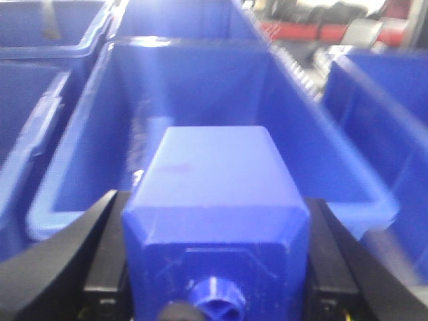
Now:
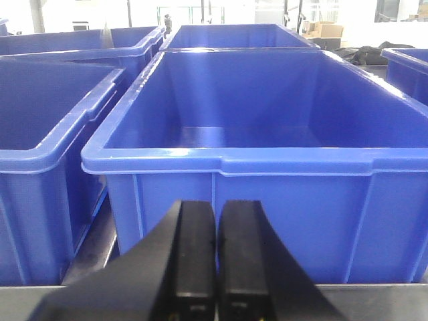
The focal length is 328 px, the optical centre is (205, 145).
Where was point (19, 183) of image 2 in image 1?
out of view
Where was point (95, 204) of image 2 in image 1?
hidden
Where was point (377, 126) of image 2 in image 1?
[309, 148]
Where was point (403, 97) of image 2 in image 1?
[333, 130]
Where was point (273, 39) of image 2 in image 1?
[227, 14]
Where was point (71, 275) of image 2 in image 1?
hidden
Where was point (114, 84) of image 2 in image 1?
[60, 98]
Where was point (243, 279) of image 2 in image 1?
on the gripper
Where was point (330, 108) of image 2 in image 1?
[274, 112]
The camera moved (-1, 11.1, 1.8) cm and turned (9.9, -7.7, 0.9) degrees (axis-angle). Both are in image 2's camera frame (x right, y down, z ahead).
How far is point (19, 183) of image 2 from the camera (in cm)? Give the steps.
Match in image 1: out of view, so can't triangulate
Depth ≈ 28.8 cm
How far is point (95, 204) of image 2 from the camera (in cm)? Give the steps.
Match in image 1: hidden, so can't triangulate
Depth ≈ 44.1 cm
